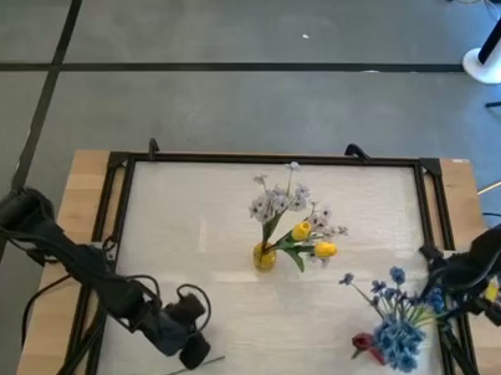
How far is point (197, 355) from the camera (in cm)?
78.9
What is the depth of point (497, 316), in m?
0.648
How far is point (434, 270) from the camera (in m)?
0.720
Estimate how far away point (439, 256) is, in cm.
71.2
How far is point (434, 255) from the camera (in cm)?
71.4
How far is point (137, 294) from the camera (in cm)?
74.7
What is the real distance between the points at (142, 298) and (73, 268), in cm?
13.5
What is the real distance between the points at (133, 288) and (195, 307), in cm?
14.5
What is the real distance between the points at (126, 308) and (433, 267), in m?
0.571
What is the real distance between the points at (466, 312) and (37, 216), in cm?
78.9
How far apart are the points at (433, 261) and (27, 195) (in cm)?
73.6
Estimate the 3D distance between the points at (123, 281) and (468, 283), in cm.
59.5
